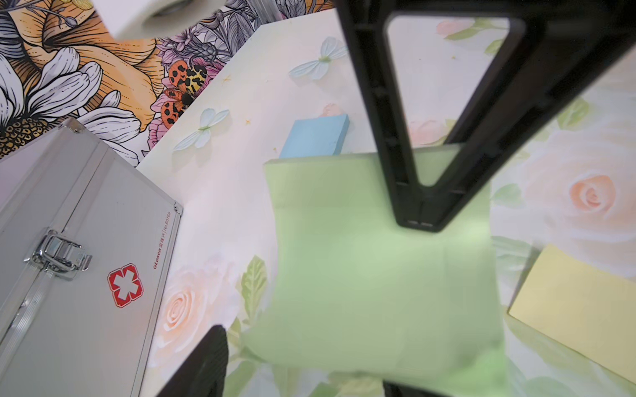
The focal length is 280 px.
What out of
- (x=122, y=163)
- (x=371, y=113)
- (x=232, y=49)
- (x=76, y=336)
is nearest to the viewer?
(x=371, y=113)

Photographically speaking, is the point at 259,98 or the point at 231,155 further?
the point at 259,98

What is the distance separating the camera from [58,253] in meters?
0.221

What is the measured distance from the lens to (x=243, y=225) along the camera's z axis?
33.0 centimetres

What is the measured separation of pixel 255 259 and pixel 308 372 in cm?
11.5

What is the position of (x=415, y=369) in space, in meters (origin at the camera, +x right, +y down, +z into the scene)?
(0.025, 0.041, 0.077)

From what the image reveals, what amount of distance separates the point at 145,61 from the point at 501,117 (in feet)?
2.069

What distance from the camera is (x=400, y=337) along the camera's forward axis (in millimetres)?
98

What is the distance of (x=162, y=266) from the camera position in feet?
1.080

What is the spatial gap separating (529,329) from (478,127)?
16.5cm

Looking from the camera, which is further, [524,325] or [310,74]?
[310,74]

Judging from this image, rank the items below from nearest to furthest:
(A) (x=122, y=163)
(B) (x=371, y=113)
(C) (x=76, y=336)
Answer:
(B) (x=371, y=113), (C) (x=76, y=336), (A) (x=122, y=163)

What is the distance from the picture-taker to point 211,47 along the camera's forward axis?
628 millimetres

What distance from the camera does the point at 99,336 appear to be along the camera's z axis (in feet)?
0.789

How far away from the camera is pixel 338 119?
1.149ft

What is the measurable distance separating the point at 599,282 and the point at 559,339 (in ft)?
0.142

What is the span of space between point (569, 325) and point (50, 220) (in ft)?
1.250

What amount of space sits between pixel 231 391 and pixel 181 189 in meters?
0.285

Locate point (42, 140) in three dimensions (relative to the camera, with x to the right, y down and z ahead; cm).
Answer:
(-27.7, -5.5, 26.8)

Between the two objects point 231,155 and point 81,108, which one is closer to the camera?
point 231,155

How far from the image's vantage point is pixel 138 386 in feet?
0.860

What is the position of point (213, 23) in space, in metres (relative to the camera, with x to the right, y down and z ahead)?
(-0.243, -0.381, 0.623)

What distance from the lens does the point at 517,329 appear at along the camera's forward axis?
0.186 m
